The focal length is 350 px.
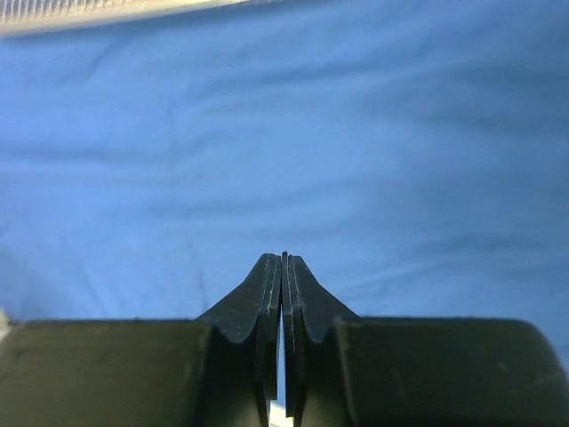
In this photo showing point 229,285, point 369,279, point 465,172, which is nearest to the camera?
point 465,172

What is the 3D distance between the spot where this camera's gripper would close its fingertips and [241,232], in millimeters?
167

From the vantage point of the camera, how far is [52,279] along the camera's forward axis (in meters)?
0.48

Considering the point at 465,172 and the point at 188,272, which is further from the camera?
the point at 188,272

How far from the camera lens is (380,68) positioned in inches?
8.52

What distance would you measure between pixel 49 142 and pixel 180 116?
0.18 meters

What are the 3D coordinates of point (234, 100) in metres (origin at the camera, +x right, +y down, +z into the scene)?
(-0.036, -0.084, 0.263)

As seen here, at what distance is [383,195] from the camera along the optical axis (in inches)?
9.81

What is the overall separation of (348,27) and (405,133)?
75 millimetres

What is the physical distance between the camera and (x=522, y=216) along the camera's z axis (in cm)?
22.0

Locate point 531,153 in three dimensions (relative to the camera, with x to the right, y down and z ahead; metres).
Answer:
(0.147, -0.035, 0.204)

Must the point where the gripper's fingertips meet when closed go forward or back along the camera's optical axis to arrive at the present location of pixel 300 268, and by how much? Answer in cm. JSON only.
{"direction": "back", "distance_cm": 3.1}

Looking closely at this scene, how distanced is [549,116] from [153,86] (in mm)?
276

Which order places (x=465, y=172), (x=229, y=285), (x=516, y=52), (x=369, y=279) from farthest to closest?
(x=229, y=285) → (x=369, y=279) → (x=465, y=172) → (x=516, y=52)

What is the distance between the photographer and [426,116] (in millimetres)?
218

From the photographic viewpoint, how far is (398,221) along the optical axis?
0.829 feet

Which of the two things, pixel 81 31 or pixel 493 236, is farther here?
pixel 81 31

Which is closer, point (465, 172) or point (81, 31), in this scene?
point (465, 172)

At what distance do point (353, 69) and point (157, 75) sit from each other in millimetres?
157

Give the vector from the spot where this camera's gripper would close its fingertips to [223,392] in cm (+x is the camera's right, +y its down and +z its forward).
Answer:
(-0.3, 0.0, -11.3)

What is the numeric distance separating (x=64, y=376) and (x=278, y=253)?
0.28 metres

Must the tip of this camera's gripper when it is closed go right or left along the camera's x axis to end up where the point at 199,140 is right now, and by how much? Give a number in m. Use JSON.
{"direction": "left", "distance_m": 0.066}

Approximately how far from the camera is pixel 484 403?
27 millimetres

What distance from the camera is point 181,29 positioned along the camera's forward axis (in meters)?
0.26

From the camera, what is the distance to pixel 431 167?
22.9cm

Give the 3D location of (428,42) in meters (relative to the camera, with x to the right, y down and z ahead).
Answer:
(0.084, -0.098, 0.201)

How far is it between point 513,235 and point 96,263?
0.43 meters
